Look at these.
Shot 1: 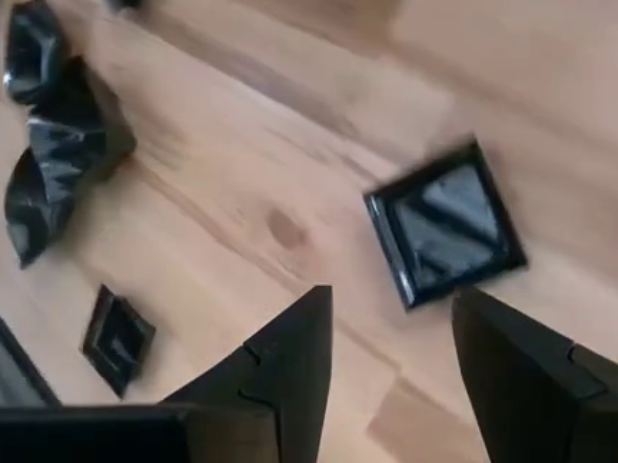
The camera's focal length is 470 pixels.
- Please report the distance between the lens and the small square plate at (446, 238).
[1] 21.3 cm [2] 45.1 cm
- 1
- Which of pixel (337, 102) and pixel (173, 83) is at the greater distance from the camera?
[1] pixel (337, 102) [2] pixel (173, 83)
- 2
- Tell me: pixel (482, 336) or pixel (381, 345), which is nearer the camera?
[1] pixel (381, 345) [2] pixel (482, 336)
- 2
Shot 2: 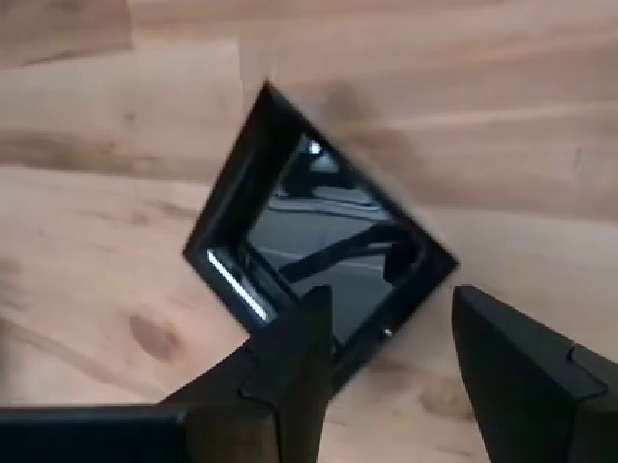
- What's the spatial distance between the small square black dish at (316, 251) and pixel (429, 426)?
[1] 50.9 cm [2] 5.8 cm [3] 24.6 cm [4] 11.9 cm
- 2
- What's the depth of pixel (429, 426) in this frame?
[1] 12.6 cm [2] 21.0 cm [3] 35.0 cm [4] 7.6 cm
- 1
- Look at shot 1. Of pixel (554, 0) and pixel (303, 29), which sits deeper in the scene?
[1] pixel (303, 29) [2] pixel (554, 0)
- 1
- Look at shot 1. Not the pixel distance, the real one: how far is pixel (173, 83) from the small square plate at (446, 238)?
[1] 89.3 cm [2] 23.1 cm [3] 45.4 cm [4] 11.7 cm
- 2
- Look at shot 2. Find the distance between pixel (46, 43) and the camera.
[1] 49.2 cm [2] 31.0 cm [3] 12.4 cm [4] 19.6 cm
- 4
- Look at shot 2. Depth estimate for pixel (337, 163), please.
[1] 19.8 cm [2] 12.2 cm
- 2
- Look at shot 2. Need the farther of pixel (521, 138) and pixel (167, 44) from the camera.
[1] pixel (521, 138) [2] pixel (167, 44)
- 2
